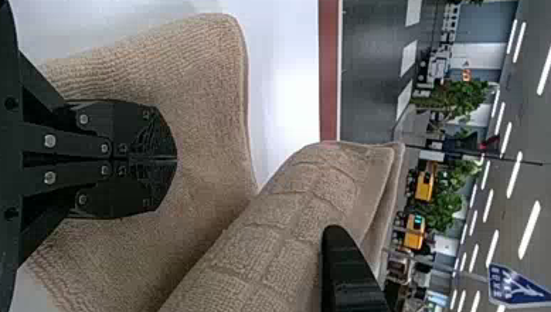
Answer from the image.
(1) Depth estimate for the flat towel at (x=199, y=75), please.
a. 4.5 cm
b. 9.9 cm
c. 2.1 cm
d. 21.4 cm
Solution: d
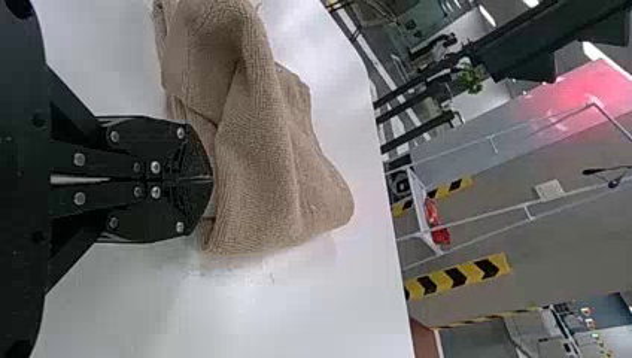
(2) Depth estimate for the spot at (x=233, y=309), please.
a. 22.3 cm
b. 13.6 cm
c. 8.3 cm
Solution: a
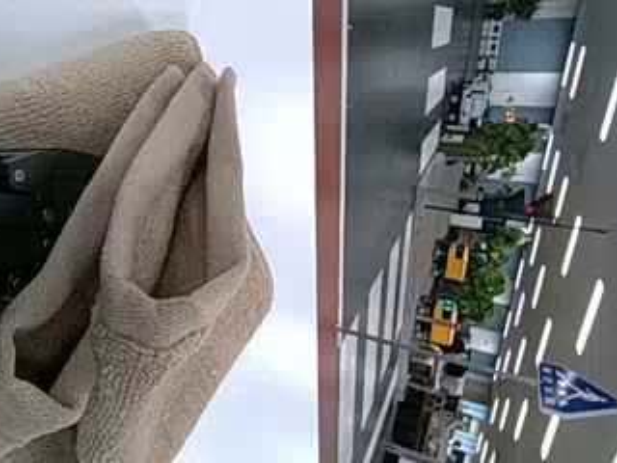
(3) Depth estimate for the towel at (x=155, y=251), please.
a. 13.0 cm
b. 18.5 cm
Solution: b
